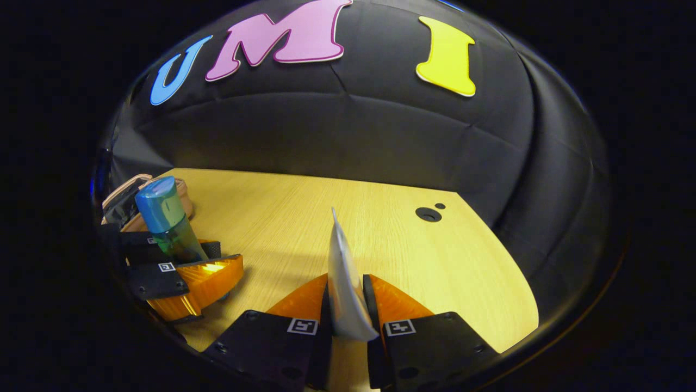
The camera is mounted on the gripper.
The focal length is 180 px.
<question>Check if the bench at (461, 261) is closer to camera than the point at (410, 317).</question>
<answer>No.</answer>
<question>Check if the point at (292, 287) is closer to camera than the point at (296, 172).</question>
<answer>Yes.</answer>
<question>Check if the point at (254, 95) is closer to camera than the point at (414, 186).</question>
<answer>Yes.</answer>
